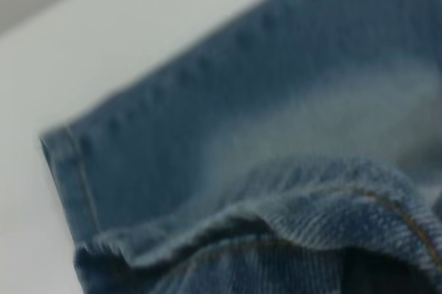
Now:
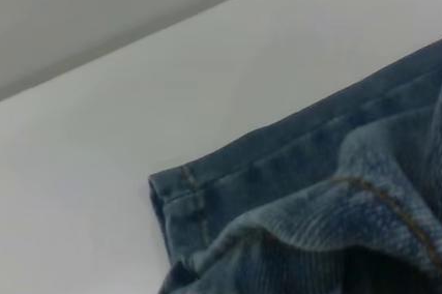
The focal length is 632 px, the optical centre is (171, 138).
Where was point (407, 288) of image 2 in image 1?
on the gripper
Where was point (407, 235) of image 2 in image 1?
on the gripper
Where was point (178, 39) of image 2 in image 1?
out of view
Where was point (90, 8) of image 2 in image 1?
out of view
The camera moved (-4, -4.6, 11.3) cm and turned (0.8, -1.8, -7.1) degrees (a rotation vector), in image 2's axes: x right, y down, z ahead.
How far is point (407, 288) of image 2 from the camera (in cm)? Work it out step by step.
In image 1: it moves with the camera, so can't triangulate
Depth ≈ 10.1 cm
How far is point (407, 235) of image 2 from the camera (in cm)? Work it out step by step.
In image 1: it moves with the camera, so can't triangulate
Depth ≈ 11.0 cm
